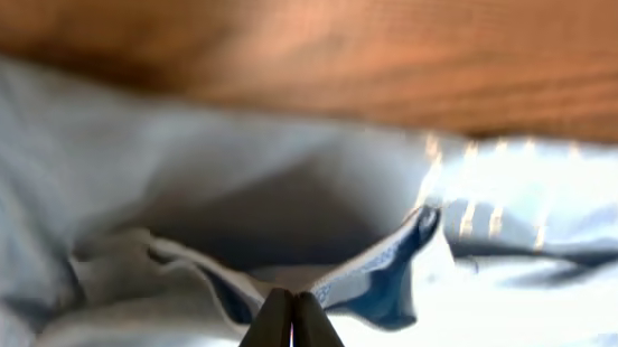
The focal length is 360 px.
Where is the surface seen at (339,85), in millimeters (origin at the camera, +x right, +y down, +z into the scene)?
(15, -43, 179)

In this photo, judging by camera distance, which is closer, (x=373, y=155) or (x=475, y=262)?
(x=373, y=155)

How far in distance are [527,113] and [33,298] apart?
28.2cm

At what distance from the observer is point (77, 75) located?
0.499ft

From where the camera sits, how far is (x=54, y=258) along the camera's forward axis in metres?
0.173

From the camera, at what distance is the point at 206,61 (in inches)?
6.38

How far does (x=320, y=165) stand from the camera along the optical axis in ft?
0.613

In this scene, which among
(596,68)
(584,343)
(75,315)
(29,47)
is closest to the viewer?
(29,47)

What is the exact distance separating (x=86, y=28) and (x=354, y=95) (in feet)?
0.401

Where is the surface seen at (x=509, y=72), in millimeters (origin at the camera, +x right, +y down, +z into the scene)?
(106, -54, 196)

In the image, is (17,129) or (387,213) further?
(387,213)

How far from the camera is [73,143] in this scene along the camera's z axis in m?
0.158

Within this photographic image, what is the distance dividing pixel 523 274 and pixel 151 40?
0.255 m

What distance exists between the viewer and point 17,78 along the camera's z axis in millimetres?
146

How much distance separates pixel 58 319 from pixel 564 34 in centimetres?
30.2

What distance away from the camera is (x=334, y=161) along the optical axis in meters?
0.188

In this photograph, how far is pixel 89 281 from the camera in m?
0.179

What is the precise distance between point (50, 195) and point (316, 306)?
14.7 centimetres

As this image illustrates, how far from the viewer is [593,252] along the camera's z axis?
0.816ft

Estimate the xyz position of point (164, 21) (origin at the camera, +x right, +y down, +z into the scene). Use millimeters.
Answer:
(-62, -65, 152)

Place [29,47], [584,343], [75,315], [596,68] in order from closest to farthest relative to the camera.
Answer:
1. [29,47]
2. [75,315]
3. [596,68]
4. [584,343]

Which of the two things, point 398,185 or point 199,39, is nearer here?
point 199,39

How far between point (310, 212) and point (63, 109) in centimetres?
12.5
